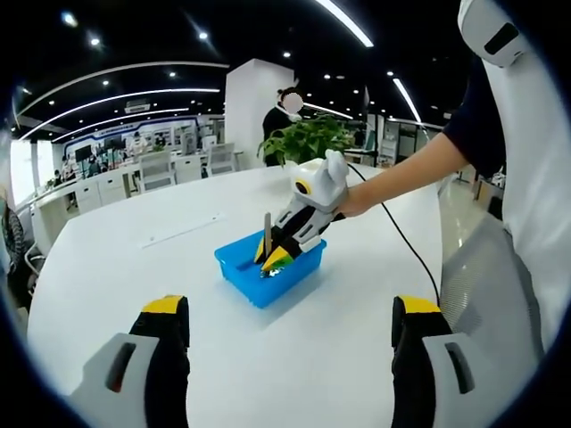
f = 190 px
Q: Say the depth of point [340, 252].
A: 395 millimetres
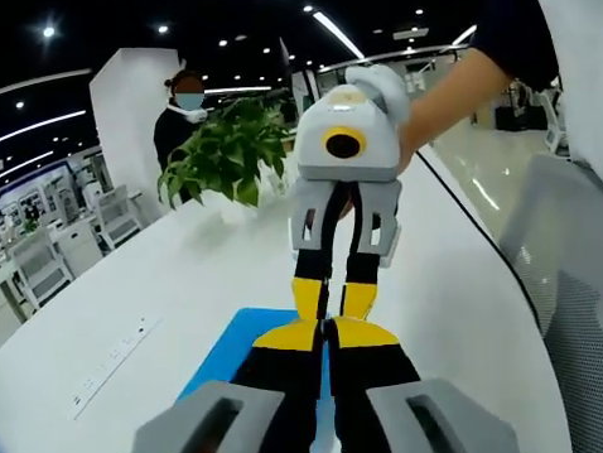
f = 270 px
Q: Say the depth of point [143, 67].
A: 2473 millimetres
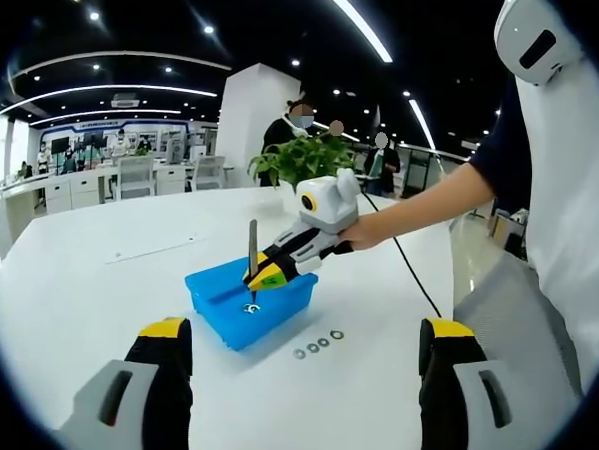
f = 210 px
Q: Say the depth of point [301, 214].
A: 312 millimetres
